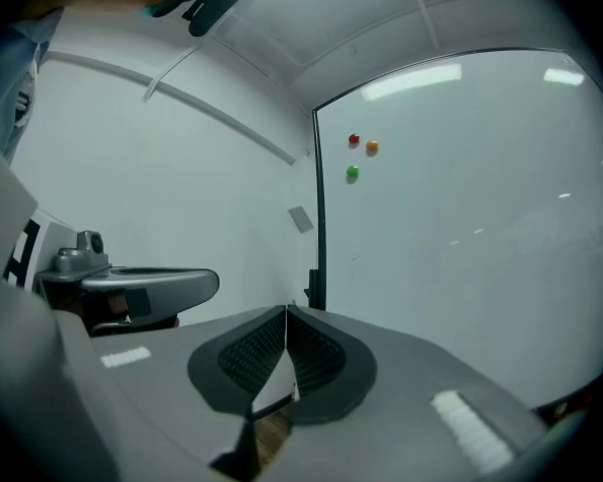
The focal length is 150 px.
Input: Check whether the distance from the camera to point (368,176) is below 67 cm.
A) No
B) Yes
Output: B) Yes
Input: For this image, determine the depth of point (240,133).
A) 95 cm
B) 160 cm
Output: A) 95 cm
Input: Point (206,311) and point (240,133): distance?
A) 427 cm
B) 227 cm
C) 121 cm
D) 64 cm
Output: C) 121 cm
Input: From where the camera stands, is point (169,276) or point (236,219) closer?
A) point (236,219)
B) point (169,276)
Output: B) point (169,276)
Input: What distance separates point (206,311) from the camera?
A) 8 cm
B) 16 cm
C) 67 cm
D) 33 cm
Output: C) 67 cm
